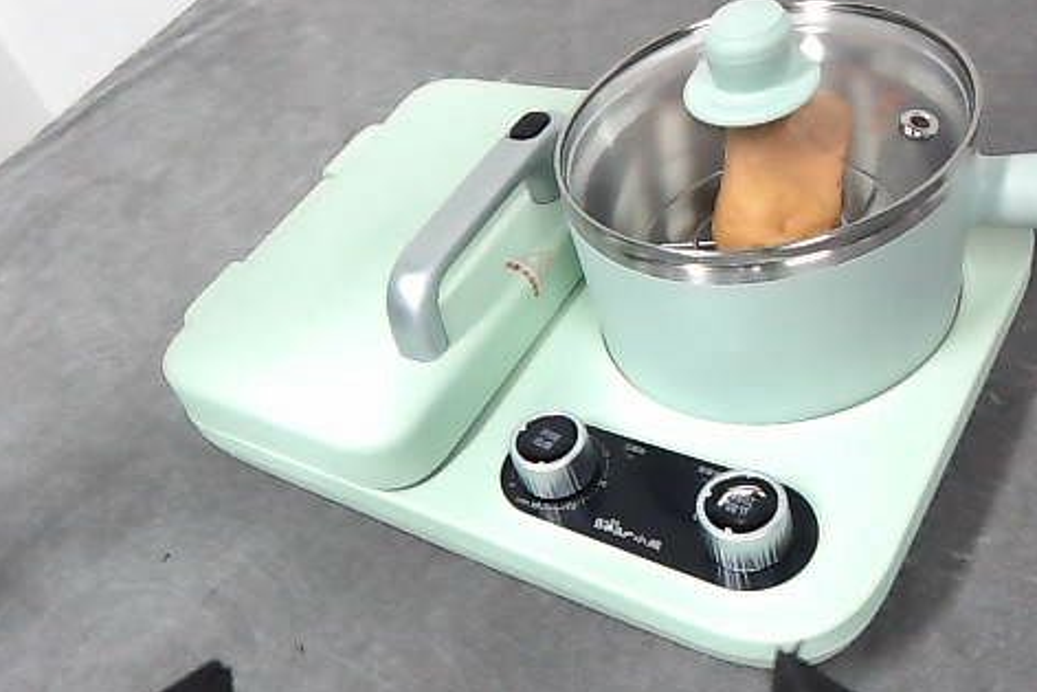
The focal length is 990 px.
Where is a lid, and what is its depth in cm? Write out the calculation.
Location: (774, 115)
Endpoints: (561, 141), (969, 141)
Apparent size = 969 - 561 = 408 px
Actual size ≈ 15.2 cm
Distance from the camera = focal length × actual size / apparent size = 990 × 15.2 / 408 = 36.9 cm
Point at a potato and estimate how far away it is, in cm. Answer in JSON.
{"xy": [781, 174], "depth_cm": 37.4}
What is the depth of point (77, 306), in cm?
69.9
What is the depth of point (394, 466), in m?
0.427
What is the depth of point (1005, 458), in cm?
42.5
